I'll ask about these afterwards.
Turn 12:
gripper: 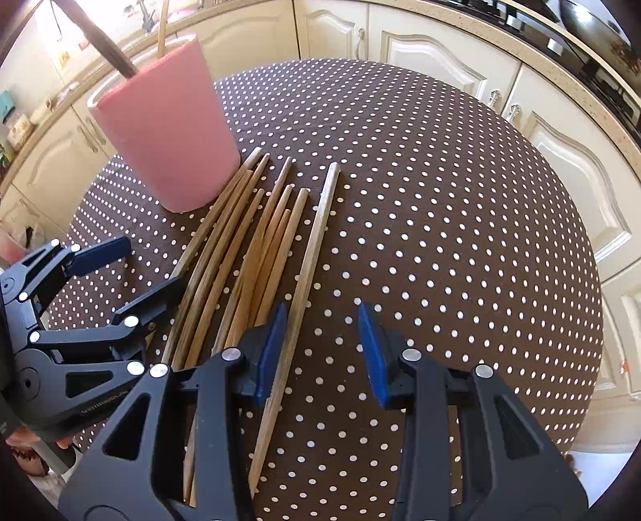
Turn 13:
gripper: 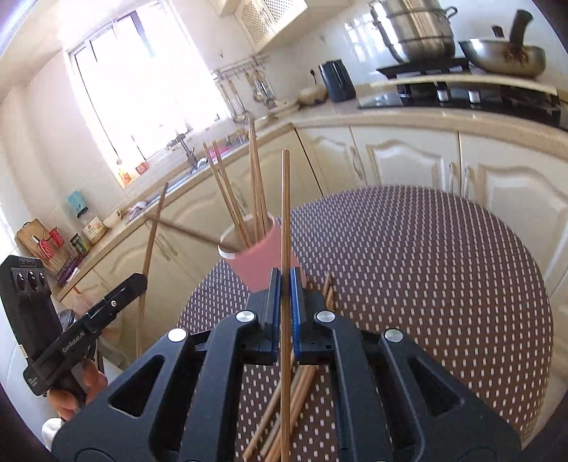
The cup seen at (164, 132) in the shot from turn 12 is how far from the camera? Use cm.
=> I'd say 9.6 centimeters.
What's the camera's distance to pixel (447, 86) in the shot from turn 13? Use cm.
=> Estimated at 39.3 centimeters.
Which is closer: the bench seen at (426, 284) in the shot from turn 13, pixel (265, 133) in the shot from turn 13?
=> The bench seen at (426, 284) in the shot from turn 13 is the nearer one.
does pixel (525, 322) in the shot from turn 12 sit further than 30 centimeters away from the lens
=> no
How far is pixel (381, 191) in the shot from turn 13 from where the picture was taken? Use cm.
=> I'd say 40.2 centimeters.
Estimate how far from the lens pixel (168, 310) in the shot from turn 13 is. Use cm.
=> It's about 105.0 centimeters away.
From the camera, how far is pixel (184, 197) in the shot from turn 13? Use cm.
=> Roughly 91.7 centimeters.
